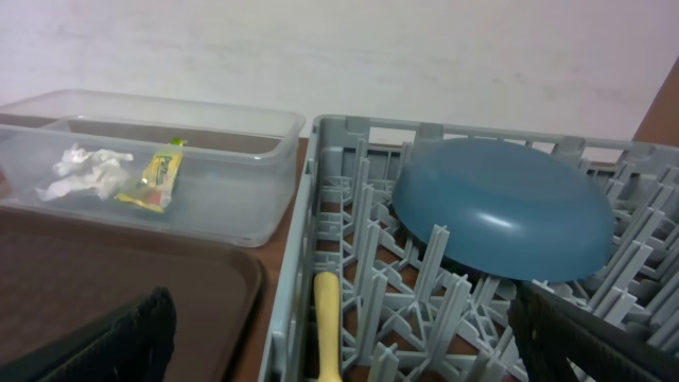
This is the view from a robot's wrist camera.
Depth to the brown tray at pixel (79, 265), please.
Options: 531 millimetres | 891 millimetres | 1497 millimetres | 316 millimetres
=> 316 millimetres
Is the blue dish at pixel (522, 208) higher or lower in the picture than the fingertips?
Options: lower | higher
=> higher
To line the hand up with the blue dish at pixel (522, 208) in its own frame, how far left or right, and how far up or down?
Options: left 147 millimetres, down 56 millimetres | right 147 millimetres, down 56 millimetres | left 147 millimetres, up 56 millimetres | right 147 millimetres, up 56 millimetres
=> right 147 millimetres, down 56 millimetres
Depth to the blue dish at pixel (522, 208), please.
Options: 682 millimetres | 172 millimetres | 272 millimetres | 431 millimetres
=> 272 millimetres
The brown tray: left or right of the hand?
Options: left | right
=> left
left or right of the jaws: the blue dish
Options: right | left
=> right
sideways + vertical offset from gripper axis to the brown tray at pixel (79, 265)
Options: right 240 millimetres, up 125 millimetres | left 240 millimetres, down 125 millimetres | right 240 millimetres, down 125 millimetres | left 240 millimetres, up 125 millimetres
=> left 240 millimetres, down 125 millimetres
